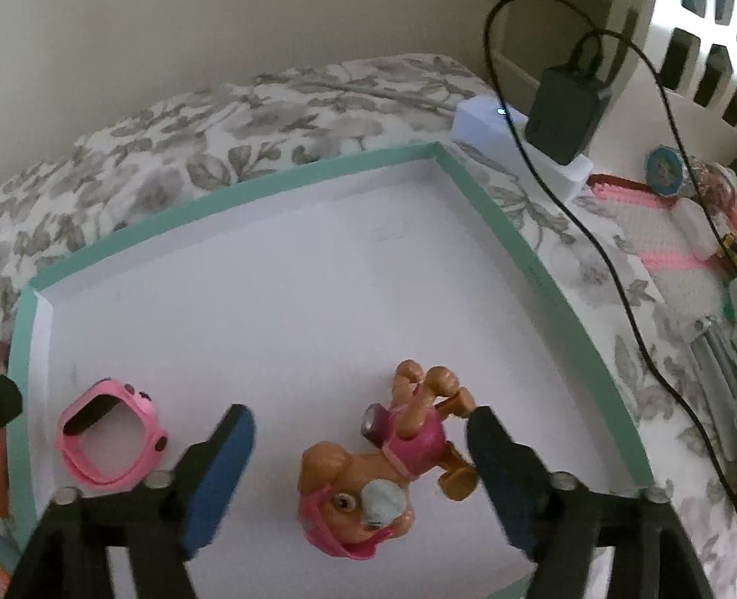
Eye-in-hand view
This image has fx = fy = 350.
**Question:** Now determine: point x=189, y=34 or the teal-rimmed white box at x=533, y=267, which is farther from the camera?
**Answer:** Point x=189, y=34, I'd say.

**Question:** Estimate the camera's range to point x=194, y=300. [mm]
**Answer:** Close to 177 millimetres.

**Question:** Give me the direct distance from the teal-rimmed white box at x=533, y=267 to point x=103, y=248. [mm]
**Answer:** 246 millimetres or so.

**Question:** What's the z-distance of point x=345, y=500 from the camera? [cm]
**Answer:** 9.9 centimetres or so.

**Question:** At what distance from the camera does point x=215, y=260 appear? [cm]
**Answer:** The camera is 19.1 centimetres from point x=215, y=260.

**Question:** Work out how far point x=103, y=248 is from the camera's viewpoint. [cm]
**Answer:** About 16.9 centimetres.

